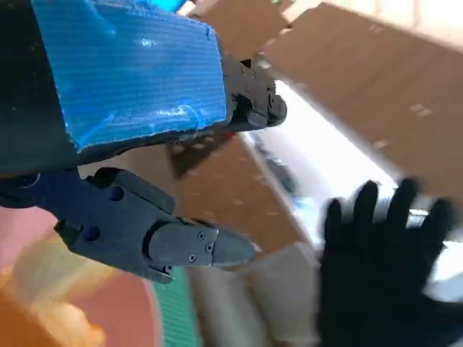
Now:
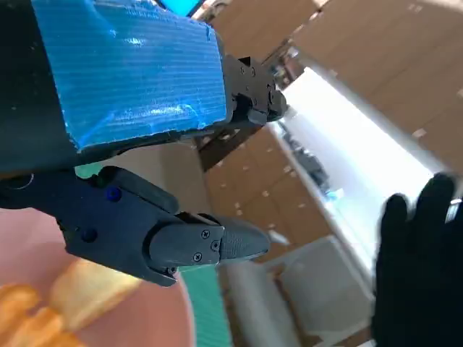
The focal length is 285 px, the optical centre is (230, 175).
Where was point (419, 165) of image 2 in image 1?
[381, 174]
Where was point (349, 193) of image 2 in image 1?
[317, 201]
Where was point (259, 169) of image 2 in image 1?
[231, 177]
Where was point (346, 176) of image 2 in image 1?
[315, 184]
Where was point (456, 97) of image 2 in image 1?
[410, 112]
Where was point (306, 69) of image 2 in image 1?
[276, 80]
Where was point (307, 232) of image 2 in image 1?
[277, 239]
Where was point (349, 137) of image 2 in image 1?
[317, 147]
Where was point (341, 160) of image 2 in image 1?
[309, 169]
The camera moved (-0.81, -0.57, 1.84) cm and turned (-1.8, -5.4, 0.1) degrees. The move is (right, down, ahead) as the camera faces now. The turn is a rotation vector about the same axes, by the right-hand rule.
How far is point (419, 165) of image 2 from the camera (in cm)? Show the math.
Match in image 1: (381, 174)
Lens distortion: small
With the camera's turn undone = (381, 174) rotated by (1.8, 5.4, -0.1) degrees = (417, 164)
Shift in x = 417 - 419 = -2 px, too small to triangulate
Depth by eye ≈ 184.7 cm
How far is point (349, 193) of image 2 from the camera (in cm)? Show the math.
Match in image 1: (317, 201)
Lens distortion: small
With the camera's turn undone = (317, 201) rotated by (1.8, 5.4, -0.1) degrees = (347, 193)
Shift in x = 347 - 349 = -2 px, too small to triangulate
Depth by eye ≈ 201.2 cm
